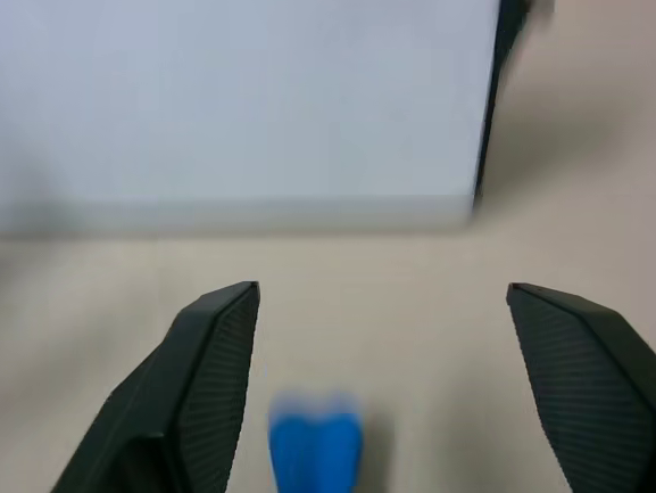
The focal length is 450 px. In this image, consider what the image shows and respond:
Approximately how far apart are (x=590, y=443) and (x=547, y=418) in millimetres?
13

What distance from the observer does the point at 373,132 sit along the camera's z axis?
0.216 m

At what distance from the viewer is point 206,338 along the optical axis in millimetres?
69

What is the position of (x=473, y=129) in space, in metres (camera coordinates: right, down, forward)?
(0.069, -0.056, 0.212)

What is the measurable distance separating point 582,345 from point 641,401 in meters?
0.013

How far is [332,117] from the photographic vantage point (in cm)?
21.3

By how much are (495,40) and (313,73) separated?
79mm

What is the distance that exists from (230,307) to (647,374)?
6.6cm

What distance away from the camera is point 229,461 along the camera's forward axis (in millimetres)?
77

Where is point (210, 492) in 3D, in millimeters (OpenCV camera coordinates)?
(-18, 37, 67)

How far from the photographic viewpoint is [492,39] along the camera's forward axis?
18.6 cm

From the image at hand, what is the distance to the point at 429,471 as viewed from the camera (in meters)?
0.148

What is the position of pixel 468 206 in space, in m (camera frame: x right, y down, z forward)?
(0.075, -0.021, 0.239)

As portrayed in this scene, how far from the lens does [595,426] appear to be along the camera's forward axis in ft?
0.224

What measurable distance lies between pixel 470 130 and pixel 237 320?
169mm

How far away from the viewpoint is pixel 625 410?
0.204ft

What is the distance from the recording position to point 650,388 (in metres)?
0.060
